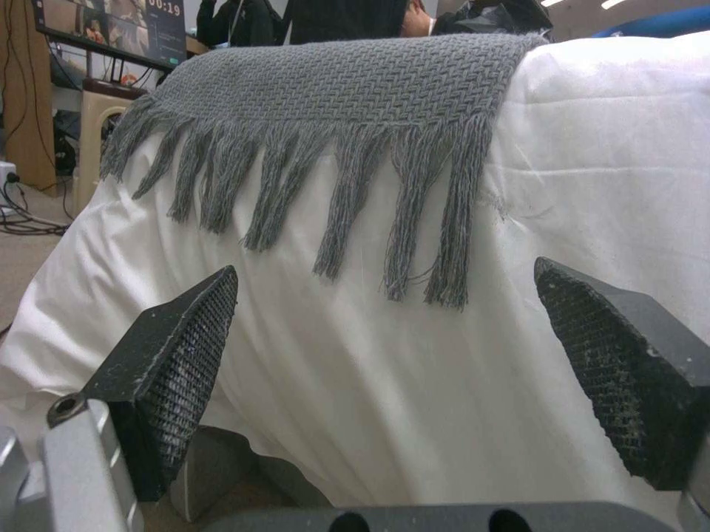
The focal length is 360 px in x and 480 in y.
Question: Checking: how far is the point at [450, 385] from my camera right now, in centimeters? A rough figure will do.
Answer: Depth: 21 cm.

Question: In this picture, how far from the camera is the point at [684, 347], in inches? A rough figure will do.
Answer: Roughly 3 in.

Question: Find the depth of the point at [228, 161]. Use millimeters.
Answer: I'd say 313 mm.

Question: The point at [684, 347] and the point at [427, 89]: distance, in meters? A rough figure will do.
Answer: About 0.18 m apart.

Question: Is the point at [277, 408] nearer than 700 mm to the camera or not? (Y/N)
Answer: Y

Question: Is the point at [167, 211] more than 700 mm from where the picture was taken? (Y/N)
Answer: N

